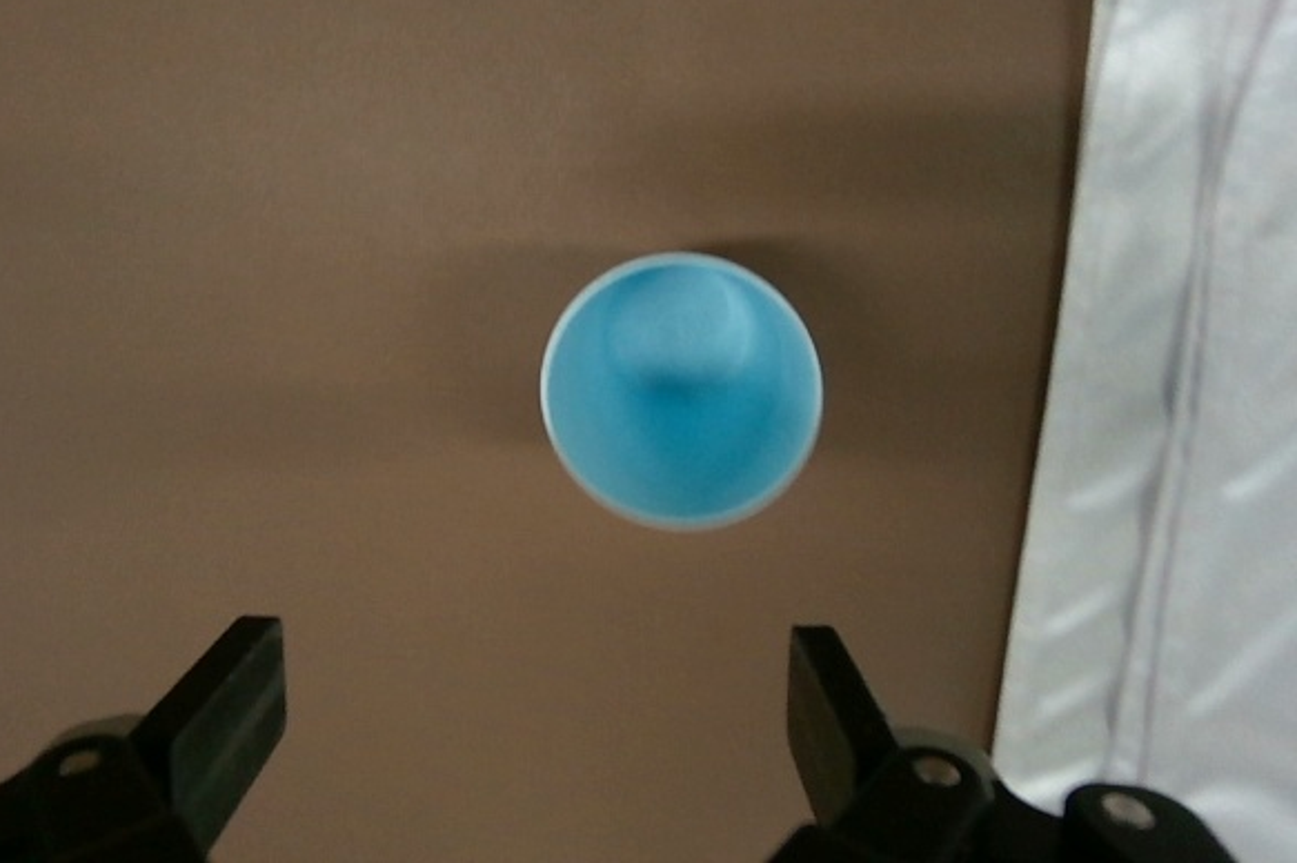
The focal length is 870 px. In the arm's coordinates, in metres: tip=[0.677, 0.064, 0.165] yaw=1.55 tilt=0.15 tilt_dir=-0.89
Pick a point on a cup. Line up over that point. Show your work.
Cup: at (681, 392)
Where the gripper would land: (614, 423)
Gap right in the image: about 0.025 m
Gap up in the image: about 0.013 m
Image right, in the arm's axes = (cos(yaw), sin(yaw)) = (cos(1.55), sin(1.55)) = (0.021, 1.000)
Image up, in the arm's axes = (-sin(yaw), cos(yaw)) = (-1.000, 0.021)
Move = gap right * image right + gap up * image up = 0.025 * (0.021, 1.000) + 0.013 * (-1.000, 0.021) = (-0.012, 0.025) m
New position = tip + move = (0.677, 0.064) + (-0.012, 0.025) = (0.665, 0.089) m
Length of the move = sqrt((-0.012)^2 + 0.025^2) = 0.028 m
Lined up already (within 0.02 m)? 0.028 >= 0.02, so no
